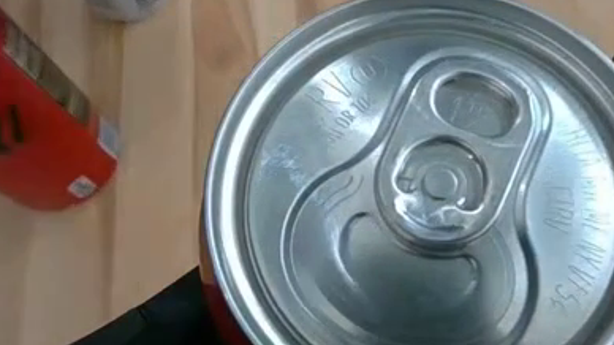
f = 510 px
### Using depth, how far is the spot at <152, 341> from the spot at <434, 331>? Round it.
Around 4 cm

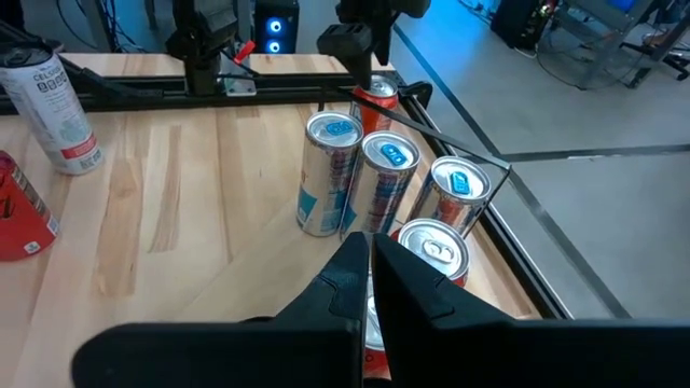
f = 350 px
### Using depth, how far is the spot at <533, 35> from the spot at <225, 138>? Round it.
Around 349 cm

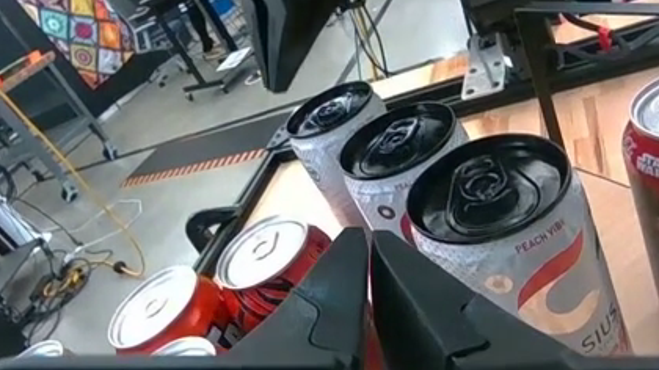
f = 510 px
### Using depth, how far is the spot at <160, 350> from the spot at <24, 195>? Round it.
Around 478 cm

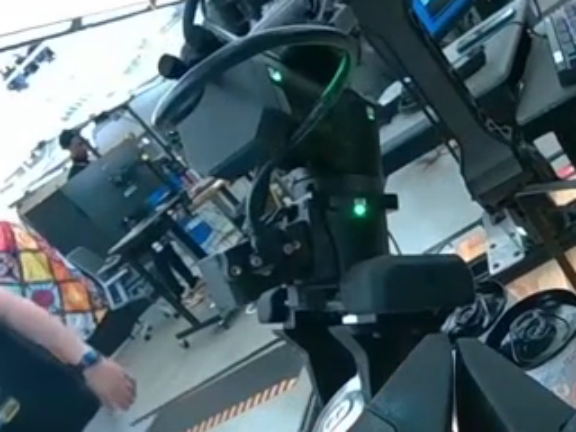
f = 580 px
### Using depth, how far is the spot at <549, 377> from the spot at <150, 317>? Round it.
Around 605 cm

